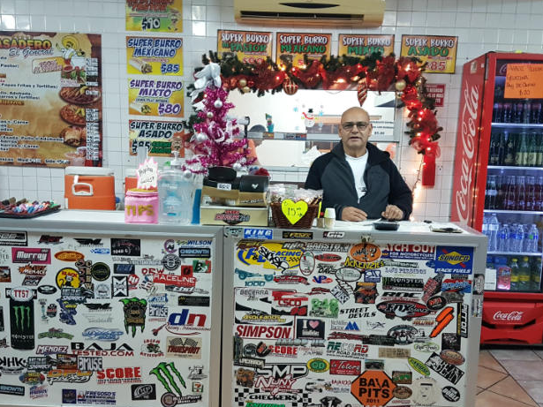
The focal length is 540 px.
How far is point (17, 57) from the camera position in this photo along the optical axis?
16.1ft

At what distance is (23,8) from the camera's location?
4867mm

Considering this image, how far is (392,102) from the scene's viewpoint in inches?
187

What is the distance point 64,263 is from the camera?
2.86 metres

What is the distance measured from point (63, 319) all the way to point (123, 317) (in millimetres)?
327

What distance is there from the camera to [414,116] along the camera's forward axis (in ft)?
15.7

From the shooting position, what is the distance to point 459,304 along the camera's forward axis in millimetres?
2814

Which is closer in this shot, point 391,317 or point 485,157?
point 391,317

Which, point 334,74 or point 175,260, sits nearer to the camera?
point 175,260

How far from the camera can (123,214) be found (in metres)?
3.09

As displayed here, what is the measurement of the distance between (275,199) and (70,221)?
1.08 metres

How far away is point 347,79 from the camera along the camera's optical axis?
474cm

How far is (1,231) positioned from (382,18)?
3.43 meters

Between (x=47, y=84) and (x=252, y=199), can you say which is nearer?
(x=252, y=199)

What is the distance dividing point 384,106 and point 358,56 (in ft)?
1.60

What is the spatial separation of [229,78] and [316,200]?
2.27m

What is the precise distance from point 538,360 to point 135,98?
4.08 m

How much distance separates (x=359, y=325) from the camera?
9.37ft

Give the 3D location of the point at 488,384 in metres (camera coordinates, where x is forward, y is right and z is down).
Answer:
(3.73, 1.53, 1.28)

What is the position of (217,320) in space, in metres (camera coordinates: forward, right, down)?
(2.86, -0.29, 0.63)

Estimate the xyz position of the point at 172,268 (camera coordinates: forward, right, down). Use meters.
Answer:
(2.85, -0.52, 0.35)
